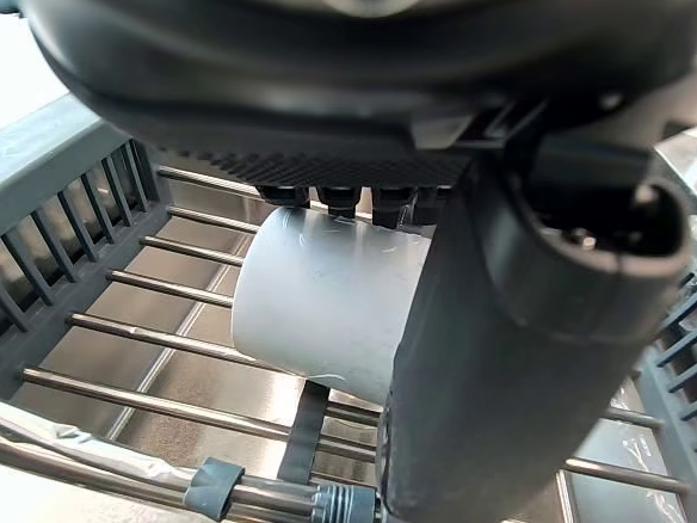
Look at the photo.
How far from the camera would you say the cup @ [328, 302] is?
A: 14.2 in B: 2.8 in C: 4.8 in D: 8.2 in
Answer: C: 4.8 in
What is the depth value of the spot at pixel [493, 512]?
A: 2.7 in B: 1.8 in
Answer: A: 2.7 in
How far away from the viewer does the spot at pixel [326, 69] sit?
A: 1.2 in B: 1.8 in
Answer: B: 1.8 in
The cup @ [328, 302] and the spot at pixel [621, 260]: distance?
A: 3.6 in B: 7.1 in
Answer: A: 3.6 in
Give me the depth of the spot at pixel [49, 241].
A: 8.3 in B: 4.7 in
Answer: A: 8.3 in
Along the viewing direction, how far away is the spot at pixel [621, 260]?
A: 1.6 in B: 0.8 in
Answer: A: 1.6 in
